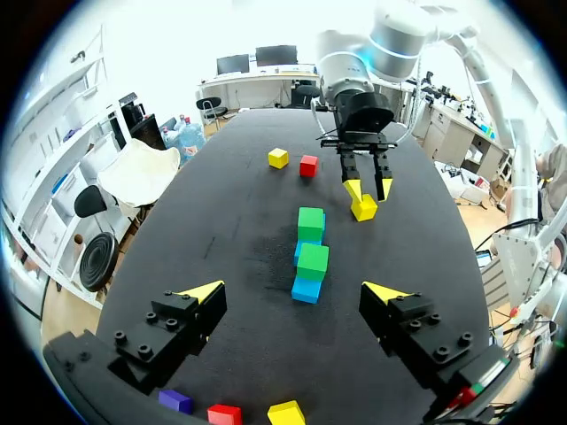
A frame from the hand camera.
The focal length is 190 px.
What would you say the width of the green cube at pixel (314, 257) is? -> 3.0 centimeters
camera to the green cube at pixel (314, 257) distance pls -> 19.3 centimeters
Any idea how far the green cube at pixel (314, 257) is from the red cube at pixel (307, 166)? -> 21.3 centimeters
